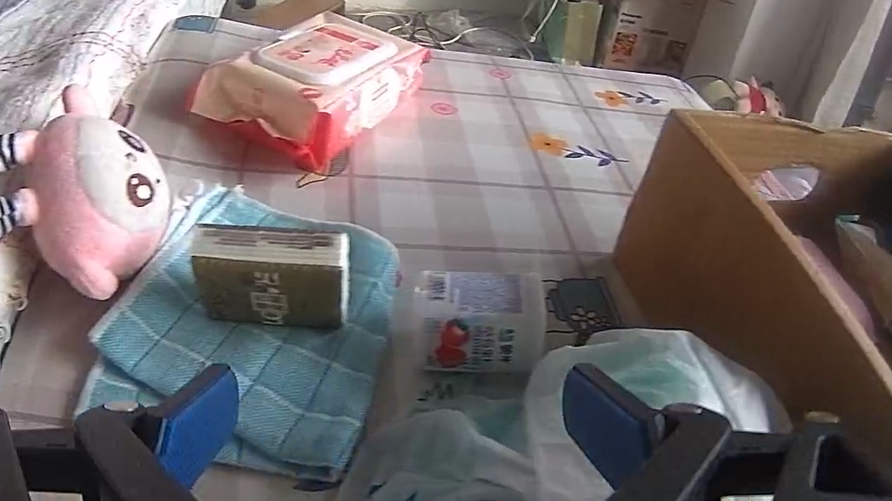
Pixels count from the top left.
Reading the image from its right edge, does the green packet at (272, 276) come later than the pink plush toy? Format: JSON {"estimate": "no"}
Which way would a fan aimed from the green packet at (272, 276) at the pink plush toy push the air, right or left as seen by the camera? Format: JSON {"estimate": "left"}
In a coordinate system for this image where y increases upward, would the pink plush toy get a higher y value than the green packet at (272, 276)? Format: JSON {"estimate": "yes"}
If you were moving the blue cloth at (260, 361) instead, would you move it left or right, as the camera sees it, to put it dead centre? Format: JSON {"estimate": "right"}
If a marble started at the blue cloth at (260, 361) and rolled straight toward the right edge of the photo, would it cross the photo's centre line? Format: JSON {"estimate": "yes"}
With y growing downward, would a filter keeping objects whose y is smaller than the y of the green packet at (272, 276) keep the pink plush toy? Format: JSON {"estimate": "yes"}
